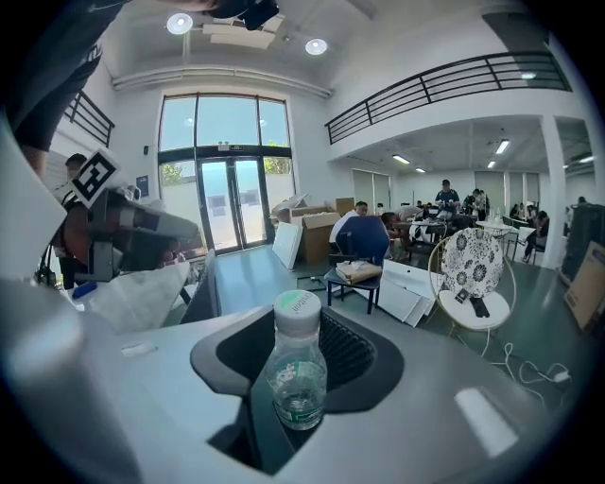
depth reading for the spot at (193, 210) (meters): 2.79
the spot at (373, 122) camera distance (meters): 2.70
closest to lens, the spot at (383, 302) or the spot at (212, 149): spot at (383, 302)
